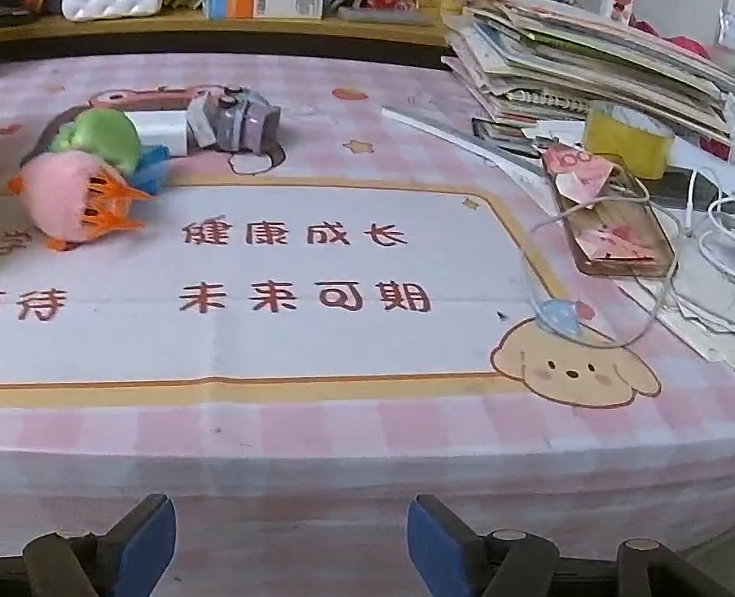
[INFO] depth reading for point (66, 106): 52.4 centimeters
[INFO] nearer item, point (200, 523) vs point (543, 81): point (200, 523)
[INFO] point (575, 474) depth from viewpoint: 28.4 centimeters
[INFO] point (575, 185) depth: 47.0 centimeters
